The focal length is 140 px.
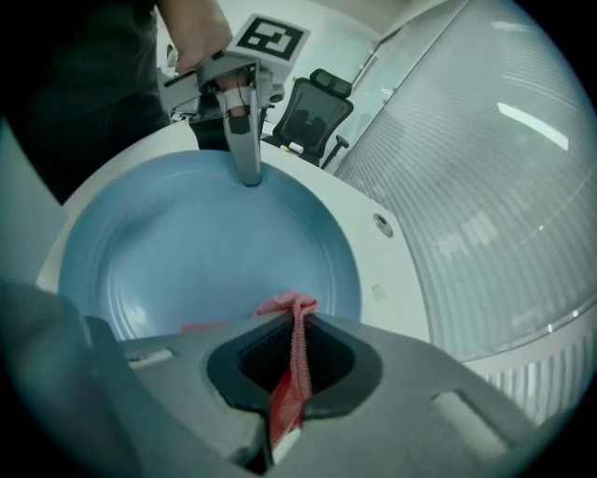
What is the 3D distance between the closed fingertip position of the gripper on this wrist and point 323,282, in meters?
0.047

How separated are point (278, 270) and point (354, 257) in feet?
0.254

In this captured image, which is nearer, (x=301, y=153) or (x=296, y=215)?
(x=296, y=215)

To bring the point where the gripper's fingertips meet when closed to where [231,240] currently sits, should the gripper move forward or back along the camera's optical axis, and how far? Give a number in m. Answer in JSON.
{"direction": "forward", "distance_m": 0.024}

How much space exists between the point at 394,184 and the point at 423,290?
371 mm

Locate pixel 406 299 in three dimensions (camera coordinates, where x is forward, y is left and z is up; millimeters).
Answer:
(191, -181, -103)

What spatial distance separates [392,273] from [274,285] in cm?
20.2

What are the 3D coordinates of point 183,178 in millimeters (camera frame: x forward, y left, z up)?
(121, 126, 65)

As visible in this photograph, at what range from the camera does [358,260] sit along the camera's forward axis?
0.192 m

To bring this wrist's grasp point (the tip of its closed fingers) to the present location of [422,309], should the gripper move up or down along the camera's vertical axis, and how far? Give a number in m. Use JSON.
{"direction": "down", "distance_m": 0.081}

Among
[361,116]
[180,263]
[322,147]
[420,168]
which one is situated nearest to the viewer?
[180,263]

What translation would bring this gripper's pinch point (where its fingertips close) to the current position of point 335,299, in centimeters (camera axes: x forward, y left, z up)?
(2.4, -4.4, -0.8)

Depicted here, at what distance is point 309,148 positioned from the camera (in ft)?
3.709

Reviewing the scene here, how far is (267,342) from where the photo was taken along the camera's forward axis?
62 mm

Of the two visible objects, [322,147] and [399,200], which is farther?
[322,147]

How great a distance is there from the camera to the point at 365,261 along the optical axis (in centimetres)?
19.6

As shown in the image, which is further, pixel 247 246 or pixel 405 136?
pixel 405 136

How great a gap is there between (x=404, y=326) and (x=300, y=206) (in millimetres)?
229

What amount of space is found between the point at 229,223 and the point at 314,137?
1.284m

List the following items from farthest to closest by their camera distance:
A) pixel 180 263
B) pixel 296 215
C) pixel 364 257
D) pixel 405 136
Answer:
pixel 405 136 > pixel 364 257 > pixel 296 215 > pixel 180 263

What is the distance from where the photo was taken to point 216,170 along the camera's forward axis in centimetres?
14.1

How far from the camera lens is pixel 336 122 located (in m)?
0.979

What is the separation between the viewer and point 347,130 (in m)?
1.103

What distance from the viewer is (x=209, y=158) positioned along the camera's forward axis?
0.431 feet

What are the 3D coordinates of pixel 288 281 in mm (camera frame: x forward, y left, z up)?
(132, 10, -42)

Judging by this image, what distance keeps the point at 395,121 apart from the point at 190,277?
879 millimetres

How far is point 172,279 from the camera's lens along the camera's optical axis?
0.090 meters
